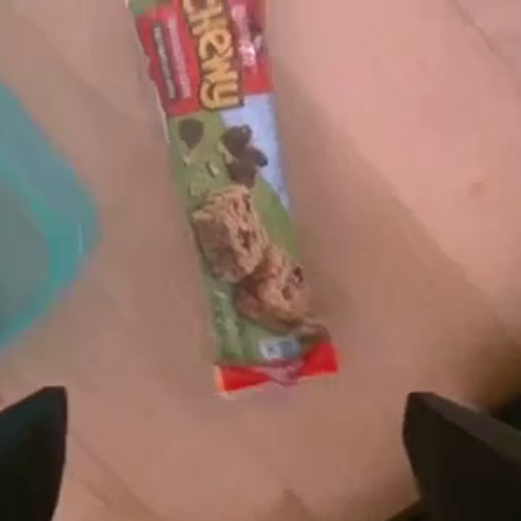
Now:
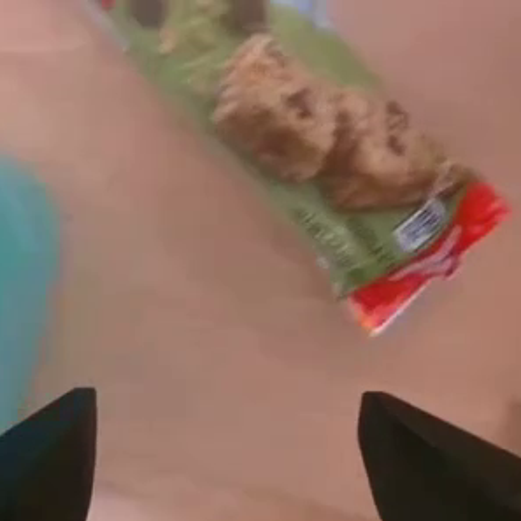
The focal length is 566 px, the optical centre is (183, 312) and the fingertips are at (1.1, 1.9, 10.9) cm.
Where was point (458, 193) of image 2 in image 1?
[310, 341]
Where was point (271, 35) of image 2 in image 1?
[249, 191]
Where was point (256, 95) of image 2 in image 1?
[224, 218]
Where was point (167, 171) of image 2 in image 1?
[152, 228]
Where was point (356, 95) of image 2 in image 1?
[279, 253]
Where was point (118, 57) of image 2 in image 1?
[159, 145]
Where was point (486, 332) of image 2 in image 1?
[292, 436]
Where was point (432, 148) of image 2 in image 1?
[310, 306]
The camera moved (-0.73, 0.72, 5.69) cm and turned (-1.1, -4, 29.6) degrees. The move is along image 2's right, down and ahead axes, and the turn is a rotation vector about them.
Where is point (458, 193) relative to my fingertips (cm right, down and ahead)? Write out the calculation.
Match in image 1: (310, 341)
Lens distortion: small
With the camera's turn undone = (310, 341) rotated by (1.1, 4, -29.6) degrees = (345, 253)
Parallax in x = 345 - 458 = -113 px
Pixels from centre = 345 - 183 = 162 px
Depth = (focal length * move right - pixels from centre * move ahead) / parallax = (566 * (-0.73) - 162 * 5.69) / (-113) = (-413.18 - 921.78) / (-113) = -1334.96 / (-113) = 11.8 cm
Right of the camera = (x - centre x) * depth / focal length = (458 - 183) * 11.8 / 566 = 5.7 cm
Down from the camera = (y - centre y) * depth / focal length = (193 - 312) * 11.8 / 566 = -2.5 cm
From the fingertips = (right, down, depth) - fingertips = (5.7, -2.5, 11.8) - (1.1, 1.9, 10.9) = (4.6, -4.4, 0.9) cm
If I closed now, would that point be between the fingertips? no
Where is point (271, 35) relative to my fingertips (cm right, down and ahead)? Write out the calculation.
Match in image 1: (249, 191)
Lens distortion: small
With the camera's turn undone = (249, 191) rotated by (1.1, 4, -29.6) degrees = (216, 152)
Parallax in y = 152 - 35 = 117 px
Pixels from centre = 152 - 312 = -160 px
Depth = (focal length * move down - pixels from centre * move ahead) / parallax = (566 * 0.72 - (-160) * 5.69) / 117 = (407.52 - (-910.4)) / 117 = 1317.92 / 117 = 11.3 cm
Right of the camera = (x - centre x) * depth / focal length = (271 - 183) * 11.3 / 566 = 1.8 cm
Down from the camera = (y - centre y) * depth / focal length = (35 - 312) * 11.3 / 566 = -5.5 cm
From the fingertips = (right, down, depth) - fingertips = (1.8, -5.5, 11.3) - (1.1, 1.9, 10.9) = (0.7, -7.4, 0.4) cm
If I closed now, would that point be between the fingertips? no
